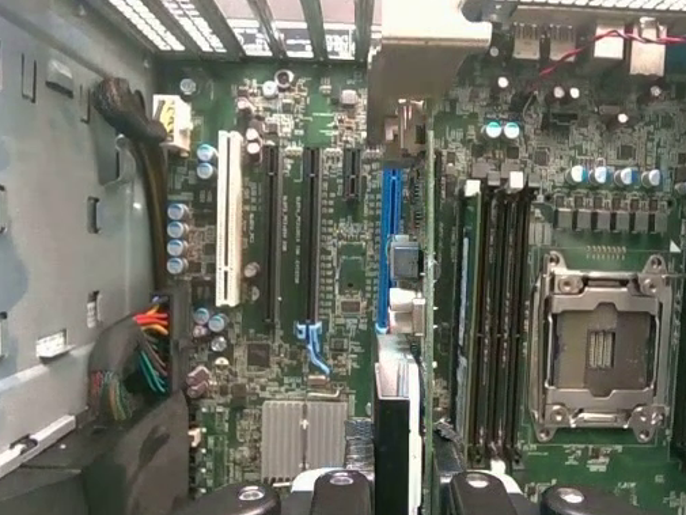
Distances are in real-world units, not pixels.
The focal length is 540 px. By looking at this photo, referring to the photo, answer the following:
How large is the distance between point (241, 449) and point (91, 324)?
0.108 metres

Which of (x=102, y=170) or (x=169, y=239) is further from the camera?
(x=169, y=239)

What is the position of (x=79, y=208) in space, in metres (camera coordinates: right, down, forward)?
(-0.102, -0.019, 0.213)

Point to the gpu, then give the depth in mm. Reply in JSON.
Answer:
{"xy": [394, 511], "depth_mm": 118}

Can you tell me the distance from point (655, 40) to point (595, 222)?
89 millimetres

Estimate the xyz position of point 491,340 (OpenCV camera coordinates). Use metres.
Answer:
(0.078, 0.044, 0.277)

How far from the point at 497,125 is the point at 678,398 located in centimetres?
17.7

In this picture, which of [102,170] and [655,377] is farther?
[655,377]

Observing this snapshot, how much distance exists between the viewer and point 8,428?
0.171 meters

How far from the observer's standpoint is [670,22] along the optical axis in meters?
0.244

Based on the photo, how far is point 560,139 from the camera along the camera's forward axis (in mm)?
275

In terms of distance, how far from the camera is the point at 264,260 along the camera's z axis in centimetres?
27.8

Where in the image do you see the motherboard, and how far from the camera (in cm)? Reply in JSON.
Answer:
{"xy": [336, 280], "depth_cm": 28.1}

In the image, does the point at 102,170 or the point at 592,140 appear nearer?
the point at 102,170

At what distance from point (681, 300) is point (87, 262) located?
0.958ft

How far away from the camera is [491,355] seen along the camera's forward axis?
27.6 cm

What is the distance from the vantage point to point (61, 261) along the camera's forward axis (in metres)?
0.201

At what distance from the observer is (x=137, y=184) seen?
267 millimetres

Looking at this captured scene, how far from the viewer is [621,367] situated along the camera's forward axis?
27.6cm
